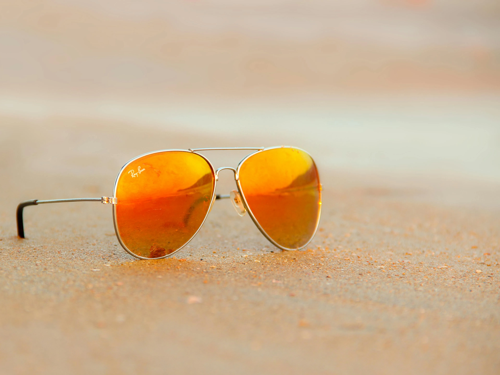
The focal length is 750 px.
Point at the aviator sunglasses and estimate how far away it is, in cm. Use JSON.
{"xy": [191, 195], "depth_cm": 36.4}
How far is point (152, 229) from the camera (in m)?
0.35
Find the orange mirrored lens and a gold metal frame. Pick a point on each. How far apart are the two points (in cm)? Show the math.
Orange mirrored lens: pixel (162, 202), depth ≈ 35.8 cm
Gold metal frame: pixel (213, 195), depth ≈ 37.2 cm
Offset in the image plane ≈ 2.5 cm
Depth offset = 37.2 - 35.8 = 1.4 cm
Total distance = sqrt(offset in the image plane^2 + depth offset^2) = sqrt(2.5^2 + 1.4^2) = 2.9 cm
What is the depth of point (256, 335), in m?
0.27
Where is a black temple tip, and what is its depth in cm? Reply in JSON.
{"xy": [21, 215], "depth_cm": 39.7}
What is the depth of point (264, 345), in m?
0.27
